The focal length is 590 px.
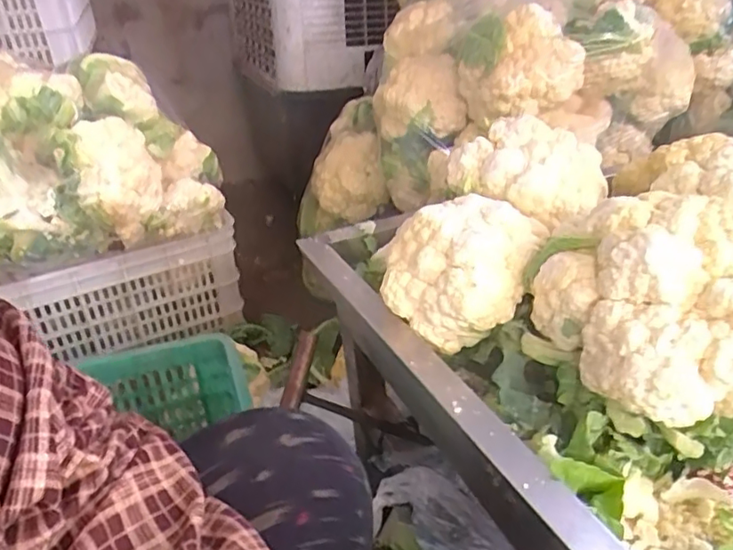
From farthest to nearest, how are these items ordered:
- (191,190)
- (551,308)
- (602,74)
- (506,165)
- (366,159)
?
(366,159)
(191,190)
(602,74)
(506,165)
(551,308)

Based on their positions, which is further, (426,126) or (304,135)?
(304,135)

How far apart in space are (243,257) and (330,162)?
499mm

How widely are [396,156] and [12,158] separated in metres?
0.627

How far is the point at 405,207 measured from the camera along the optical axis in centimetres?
116.3

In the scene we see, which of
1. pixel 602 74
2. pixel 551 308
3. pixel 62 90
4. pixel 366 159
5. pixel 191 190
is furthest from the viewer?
pixel 366 159

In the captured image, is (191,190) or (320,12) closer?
(191,190)

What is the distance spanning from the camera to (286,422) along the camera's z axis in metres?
0.396

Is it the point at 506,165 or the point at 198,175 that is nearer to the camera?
the point at 506,165

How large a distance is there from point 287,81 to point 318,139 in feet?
0.975

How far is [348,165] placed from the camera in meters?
1.320

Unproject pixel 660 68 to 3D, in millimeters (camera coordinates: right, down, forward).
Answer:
(412, -288, 822)

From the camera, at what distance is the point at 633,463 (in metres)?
0.432

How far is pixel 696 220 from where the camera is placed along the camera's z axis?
0.427 meters

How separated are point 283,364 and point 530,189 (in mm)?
816

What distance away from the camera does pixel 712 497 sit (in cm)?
42.1

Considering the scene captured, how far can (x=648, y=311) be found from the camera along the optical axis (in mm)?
396

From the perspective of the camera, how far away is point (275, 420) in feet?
1.294

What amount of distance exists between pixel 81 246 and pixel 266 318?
1.470 ft

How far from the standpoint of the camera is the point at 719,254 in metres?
0.406

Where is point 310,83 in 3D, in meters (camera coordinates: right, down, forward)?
(-0.143, -0.494, 1.513)

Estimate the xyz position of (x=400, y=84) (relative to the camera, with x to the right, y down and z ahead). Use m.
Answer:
(0.061, -0.342, 1.052)

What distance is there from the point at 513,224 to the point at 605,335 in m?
0.144
